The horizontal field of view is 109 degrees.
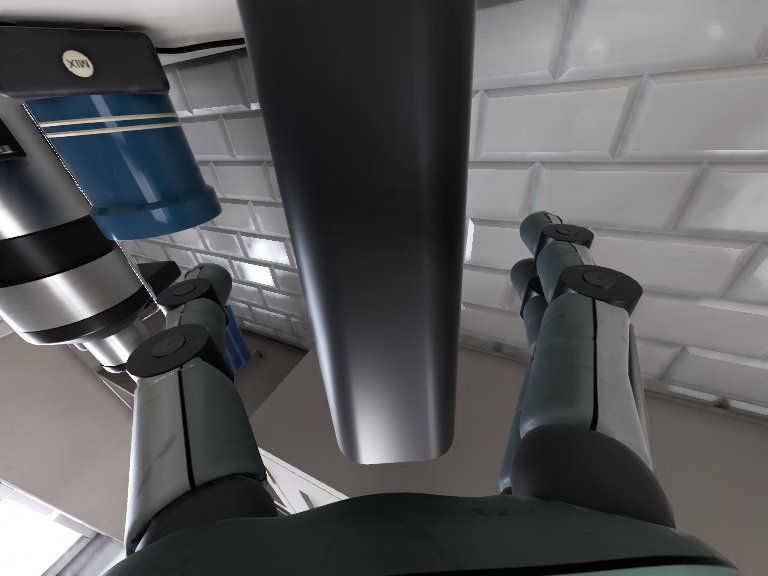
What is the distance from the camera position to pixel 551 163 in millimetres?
332

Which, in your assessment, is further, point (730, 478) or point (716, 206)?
point (730, 478)

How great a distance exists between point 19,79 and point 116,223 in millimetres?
140

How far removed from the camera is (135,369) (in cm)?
7.0

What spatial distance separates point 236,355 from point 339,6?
792mm

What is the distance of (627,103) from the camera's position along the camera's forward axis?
278mm

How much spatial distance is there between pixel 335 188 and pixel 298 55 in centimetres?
4.6

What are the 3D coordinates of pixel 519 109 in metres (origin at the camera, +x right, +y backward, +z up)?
(0.156, -0.315, 0.205)

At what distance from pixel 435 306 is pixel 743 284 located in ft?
1.355

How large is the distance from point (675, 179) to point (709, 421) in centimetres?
34.7

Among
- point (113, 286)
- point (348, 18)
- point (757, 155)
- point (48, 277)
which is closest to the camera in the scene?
point (348, 18)

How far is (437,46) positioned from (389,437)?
0.809 feet

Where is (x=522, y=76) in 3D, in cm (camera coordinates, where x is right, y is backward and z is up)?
(15.2, -30.0, 23.2)

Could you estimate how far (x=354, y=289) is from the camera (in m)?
0.150

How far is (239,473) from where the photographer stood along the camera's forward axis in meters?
0.051

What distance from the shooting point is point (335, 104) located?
0.346 ft

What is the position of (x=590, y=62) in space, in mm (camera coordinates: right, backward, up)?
(206, -273, 224)

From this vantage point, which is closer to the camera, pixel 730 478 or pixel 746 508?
pixel 746 508

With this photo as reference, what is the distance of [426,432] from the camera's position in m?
0.224

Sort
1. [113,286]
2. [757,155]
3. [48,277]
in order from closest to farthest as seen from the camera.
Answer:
[757,155]
[48,277]
[113,286]

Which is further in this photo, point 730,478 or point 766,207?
point 730,478

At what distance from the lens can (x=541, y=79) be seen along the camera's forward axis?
0.974ft

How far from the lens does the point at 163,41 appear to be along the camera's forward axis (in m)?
0.344
